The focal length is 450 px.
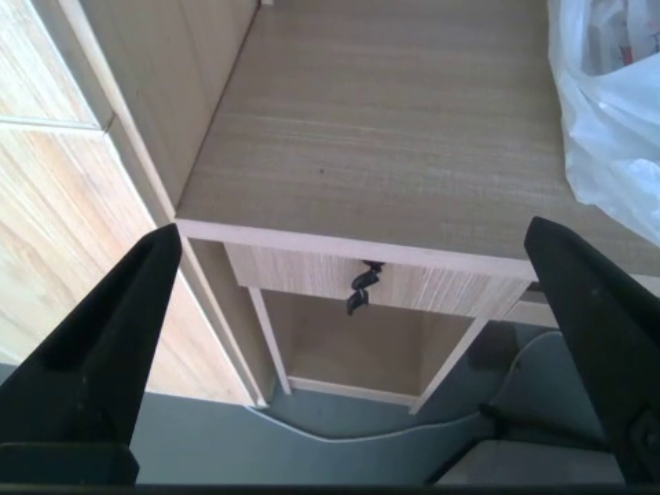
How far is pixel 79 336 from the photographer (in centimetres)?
8.5

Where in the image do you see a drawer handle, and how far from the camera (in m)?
(360,285), 0.406 m

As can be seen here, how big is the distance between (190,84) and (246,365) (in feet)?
1.51

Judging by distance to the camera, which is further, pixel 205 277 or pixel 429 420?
pixel 429 420

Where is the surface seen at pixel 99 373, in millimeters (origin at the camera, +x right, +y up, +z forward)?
(-43, -24, 81)

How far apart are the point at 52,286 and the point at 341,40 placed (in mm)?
426

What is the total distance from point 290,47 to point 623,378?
1.592ft

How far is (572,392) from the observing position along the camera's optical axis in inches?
38.16

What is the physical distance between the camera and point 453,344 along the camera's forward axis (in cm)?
62.1

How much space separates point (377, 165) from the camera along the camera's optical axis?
0.40 metres

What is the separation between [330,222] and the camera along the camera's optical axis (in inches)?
14.53

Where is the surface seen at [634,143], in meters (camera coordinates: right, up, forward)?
(0.225, 0.077, 0.340)

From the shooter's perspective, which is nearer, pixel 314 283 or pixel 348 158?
pixel 348 158

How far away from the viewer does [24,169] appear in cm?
31.7

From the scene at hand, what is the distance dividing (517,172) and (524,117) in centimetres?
7.3

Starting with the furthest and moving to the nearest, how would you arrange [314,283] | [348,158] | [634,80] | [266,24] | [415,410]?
[415,410], [266,24], [314,283], [348,158], [634,80]

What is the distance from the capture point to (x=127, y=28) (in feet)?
0.88

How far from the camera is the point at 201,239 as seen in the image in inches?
16.84
